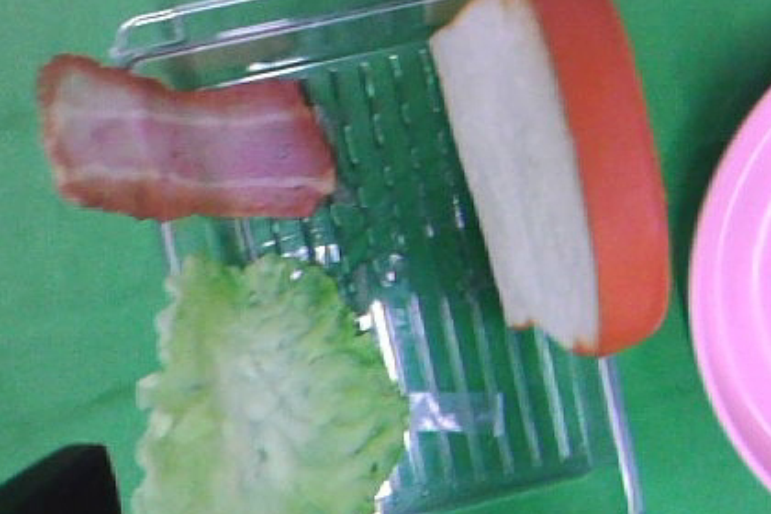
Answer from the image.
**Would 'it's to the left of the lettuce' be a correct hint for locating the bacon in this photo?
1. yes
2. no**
1. yes

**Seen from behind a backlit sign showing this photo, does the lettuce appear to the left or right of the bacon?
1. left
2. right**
1. left

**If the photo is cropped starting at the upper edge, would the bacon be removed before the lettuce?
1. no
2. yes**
2. yes

